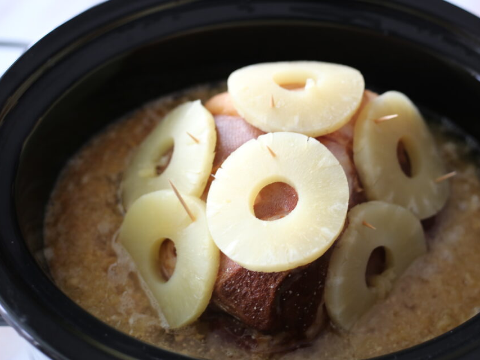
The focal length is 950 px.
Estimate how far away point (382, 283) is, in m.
0.606
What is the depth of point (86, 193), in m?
0.665
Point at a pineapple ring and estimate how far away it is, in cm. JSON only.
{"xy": [286, 230], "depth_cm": 53.4}
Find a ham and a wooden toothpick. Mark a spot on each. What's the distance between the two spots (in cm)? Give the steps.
Ham: pixel (285, 287), depth: about 56.0 cm
Wooden toothpick: pixel (182, 201), depth: about 57.1 cm
Difference across the image: about 8.0 cm
Depth difference = 57.1 - 56.0 = 1.1 cm
Distance = sqrt(difference across the image^2 + depth difference^2) = sqrt(8.0^2 + 1.1^2) = 8.1 cm
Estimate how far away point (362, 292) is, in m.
0.587
